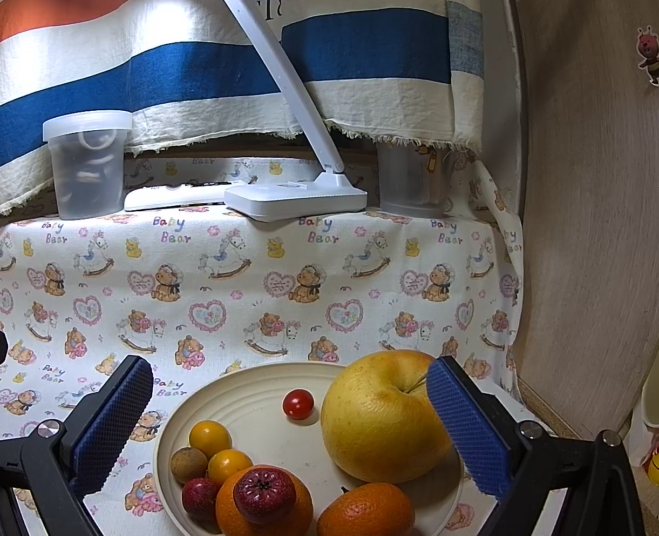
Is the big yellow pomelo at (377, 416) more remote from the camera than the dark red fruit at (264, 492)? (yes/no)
Yes
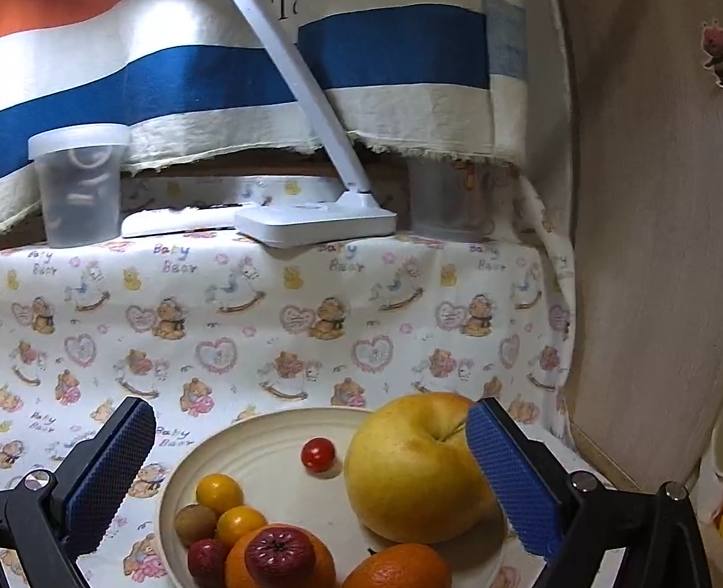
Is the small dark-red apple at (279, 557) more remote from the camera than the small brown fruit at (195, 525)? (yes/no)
No
